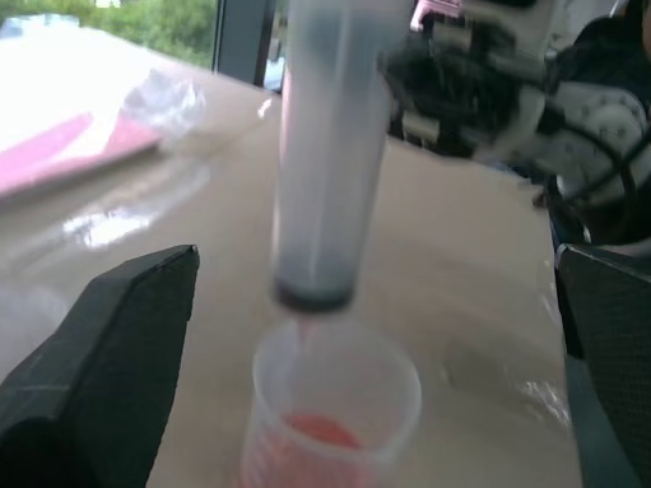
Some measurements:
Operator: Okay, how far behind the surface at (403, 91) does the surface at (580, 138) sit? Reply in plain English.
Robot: By about 6.3 cm.
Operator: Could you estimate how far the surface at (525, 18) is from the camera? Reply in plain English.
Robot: I'd estimate 21.4 cm.
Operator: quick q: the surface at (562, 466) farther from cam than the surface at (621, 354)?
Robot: yep
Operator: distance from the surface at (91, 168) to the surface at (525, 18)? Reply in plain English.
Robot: It's about 38.3 cm.
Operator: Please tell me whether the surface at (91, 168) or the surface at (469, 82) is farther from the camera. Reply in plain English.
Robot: The surface at (91, 168) is farther.
